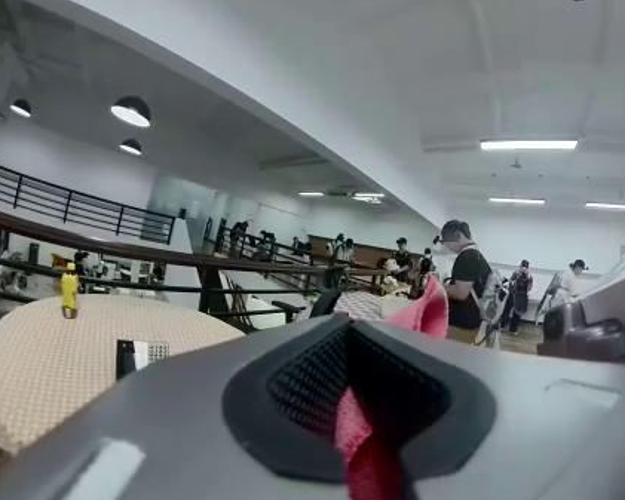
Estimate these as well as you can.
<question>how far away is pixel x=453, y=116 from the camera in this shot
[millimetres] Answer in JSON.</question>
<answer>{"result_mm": 3061}</answer>
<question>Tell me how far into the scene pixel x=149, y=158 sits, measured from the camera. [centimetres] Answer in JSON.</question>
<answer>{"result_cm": 558.4}</answer>
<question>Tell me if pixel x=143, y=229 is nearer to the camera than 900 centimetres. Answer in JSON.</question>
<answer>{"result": true}</answer>
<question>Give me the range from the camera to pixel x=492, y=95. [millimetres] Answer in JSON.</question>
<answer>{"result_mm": 2240}</answer>
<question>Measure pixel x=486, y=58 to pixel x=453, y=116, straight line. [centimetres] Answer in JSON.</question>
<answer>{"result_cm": 141.0}</answer>
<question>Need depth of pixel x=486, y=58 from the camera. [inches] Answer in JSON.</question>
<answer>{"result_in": 66.5}</answer>
